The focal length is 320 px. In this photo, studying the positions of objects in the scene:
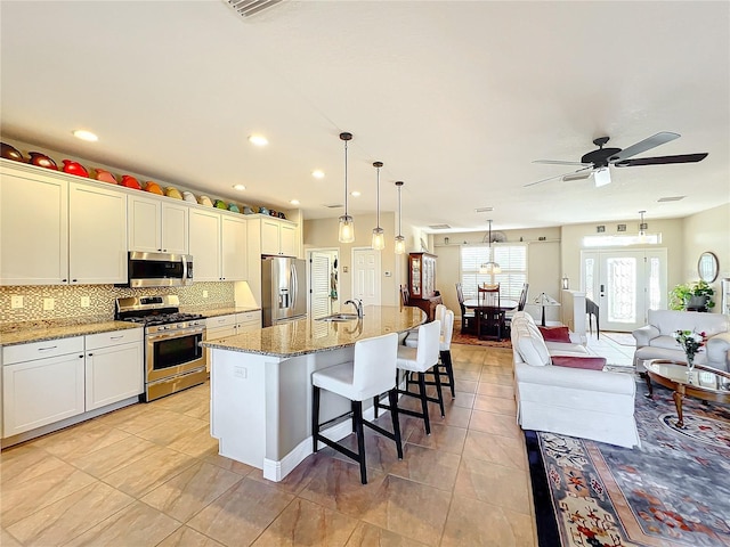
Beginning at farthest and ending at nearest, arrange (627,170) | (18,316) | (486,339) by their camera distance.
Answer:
(486,339)
(627,170)
(18,316)

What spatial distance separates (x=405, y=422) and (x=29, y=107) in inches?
158

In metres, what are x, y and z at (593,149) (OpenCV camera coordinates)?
(2.29, -1.24, 3.17)

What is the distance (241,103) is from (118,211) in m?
2.24

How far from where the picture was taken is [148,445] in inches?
104

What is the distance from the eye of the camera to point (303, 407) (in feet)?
7.93

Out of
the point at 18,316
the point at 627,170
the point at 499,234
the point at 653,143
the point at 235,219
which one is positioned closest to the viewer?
the point at 653,143

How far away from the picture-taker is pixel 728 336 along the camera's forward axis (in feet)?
12.3

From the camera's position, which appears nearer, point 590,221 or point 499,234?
point 590,221

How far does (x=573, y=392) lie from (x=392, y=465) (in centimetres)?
169

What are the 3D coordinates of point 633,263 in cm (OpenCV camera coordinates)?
(641, -23, 755)

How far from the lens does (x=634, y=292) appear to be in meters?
7.56

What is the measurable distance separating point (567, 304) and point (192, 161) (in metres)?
7.64

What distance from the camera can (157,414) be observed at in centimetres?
322

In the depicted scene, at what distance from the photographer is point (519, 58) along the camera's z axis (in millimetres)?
1828

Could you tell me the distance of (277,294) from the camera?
5281 millimetres

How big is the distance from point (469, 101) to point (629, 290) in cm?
787

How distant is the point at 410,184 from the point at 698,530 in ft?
13.1

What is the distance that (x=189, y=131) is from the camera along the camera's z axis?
2773mm

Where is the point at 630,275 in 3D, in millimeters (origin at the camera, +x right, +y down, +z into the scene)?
(6362, 41, 7590)

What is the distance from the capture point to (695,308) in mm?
5891

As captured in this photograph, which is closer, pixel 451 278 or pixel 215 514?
pixel 215 514

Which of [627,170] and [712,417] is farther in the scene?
[627,170]
